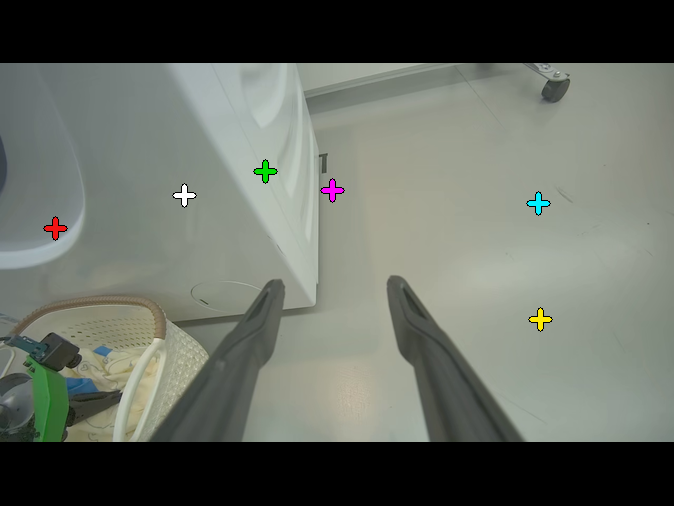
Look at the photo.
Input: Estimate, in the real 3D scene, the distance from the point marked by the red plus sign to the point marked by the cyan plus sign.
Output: around 67.3 centimetres
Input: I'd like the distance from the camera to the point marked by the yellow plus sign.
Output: around 34.5 centimetres
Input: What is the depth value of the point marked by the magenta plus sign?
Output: around 57.1 centimetres
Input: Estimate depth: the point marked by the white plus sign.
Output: around 20.2 centimetres
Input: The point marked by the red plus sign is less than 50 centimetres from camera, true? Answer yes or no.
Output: yes
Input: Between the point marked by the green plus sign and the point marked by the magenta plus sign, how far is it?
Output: around 33.2 centimetres
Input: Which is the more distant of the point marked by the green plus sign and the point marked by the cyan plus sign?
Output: the point marked by the cyan plus sign
